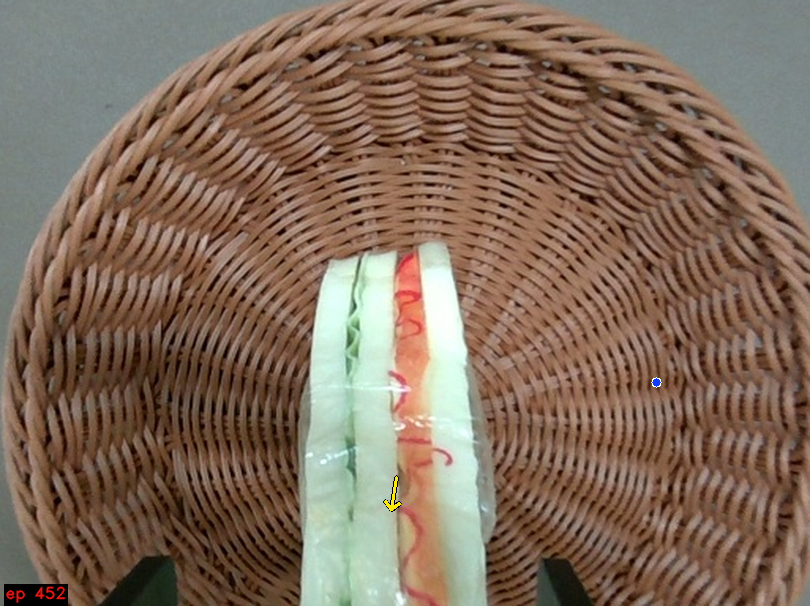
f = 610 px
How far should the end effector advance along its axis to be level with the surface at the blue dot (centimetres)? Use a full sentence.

The remaining forward travel before the fingers are even with the surface at the blue dot is 9.5 cm.

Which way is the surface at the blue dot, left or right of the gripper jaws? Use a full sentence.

From the hand's current position, the surface at the blue dot is to the right.

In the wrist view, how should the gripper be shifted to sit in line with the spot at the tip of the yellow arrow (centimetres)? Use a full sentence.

The in-plane displacement between the gripper axis and the spot at the tip of the yellow arrow amounts to 0.8 cm right and 1.5 cm up.

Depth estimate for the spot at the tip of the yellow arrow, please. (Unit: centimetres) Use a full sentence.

Judging by eye, the spot at the tip of the yellow arrow is 16.5 cm from the camera.

